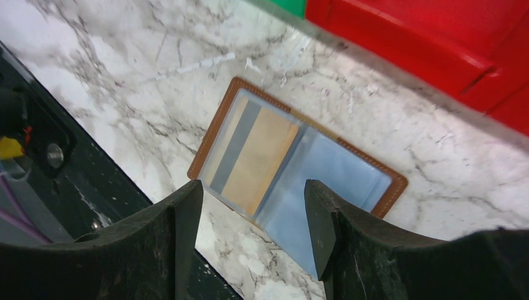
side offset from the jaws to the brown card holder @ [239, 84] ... Left by 0.6 in
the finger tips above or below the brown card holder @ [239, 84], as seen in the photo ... Below
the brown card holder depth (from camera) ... 9.0 in
